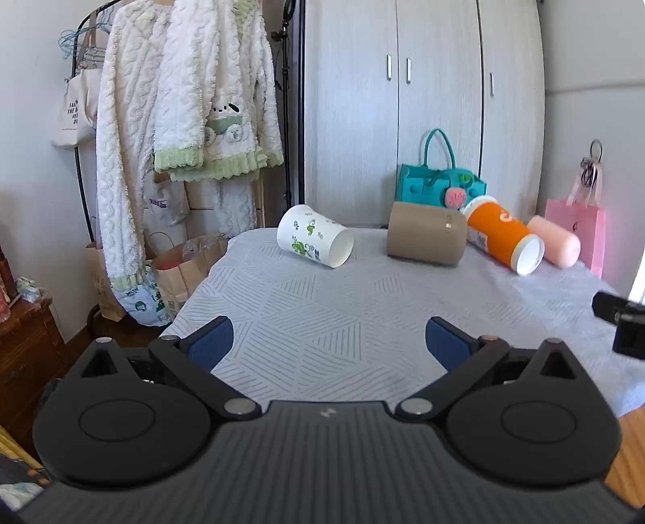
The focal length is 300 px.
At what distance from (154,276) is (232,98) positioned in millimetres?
659

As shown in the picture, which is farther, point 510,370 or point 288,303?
point 288,303

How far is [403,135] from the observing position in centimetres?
99.9

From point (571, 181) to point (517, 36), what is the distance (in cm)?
65.1

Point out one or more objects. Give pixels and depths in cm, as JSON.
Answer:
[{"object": "teal bag", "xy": [437, 181], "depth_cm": 86.2}, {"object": "tan cup", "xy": [426, 238], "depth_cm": 36.4}, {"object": "orange paper cup", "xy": [502, 238], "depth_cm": 37.0}, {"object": "pink cup", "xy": [556, 241], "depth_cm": 36.8}, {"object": "table", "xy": [323, 323], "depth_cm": 26.9}]

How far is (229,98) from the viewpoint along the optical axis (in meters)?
0.659

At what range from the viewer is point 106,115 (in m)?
0.585

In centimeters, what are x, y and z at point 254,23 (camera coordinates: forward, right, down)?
(74.6, -23.0, -72.8)

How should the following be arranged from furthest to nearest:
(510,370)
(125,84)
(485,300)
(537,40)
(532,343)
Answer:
(537,40)
(125,84)
(485,300)
(532,343)
(510,370)

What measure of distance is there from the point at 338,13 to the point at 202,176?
74.9 centimetres

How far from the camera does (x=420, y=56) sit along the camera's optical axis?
884mm

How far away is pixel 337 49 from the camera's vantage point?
0.876 metres

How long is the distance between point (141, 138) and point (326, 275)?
734mm

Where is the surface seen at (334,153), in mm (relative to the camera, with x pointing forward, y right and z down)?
(1021, 31, -336)

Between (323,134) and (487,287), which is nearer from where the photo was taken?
(487,287)

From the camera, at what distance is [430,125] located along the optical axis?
3.224 ft

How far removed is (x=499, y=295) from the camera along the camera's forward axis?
0.305 m

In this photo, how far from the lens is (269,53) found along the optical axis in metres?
0.832
